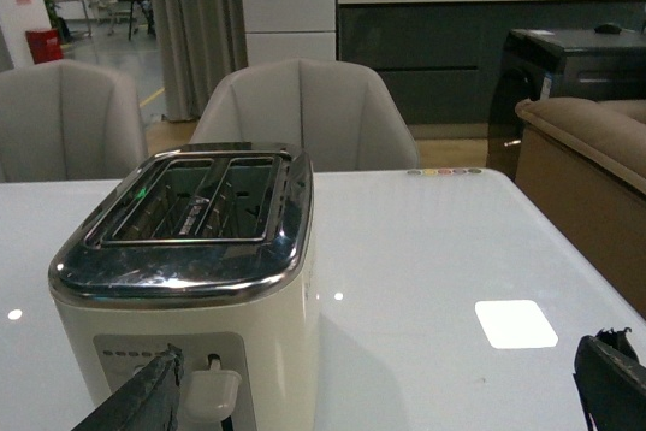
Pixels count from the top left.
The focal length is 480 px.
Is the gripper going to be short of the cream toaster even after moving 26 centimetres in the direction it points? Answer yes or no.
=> No
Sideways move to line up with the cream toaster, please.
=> Left 7.4 centimetres
